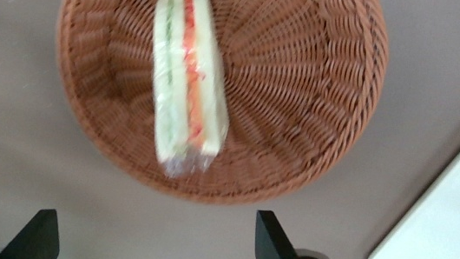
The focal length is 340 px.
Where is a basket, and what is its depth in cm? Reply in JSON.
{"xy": [312, 68], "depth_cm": 32.9}
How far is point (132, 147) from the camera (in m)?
0.377
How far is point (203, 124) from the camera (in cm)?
25.8
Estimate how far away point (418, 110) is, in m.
0.340
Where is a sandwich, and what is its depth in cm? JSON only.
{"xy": [190, 81], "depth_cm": 26.5}
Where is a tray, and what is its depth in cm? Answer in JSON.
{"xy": [426, 237], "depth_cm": 40.2}
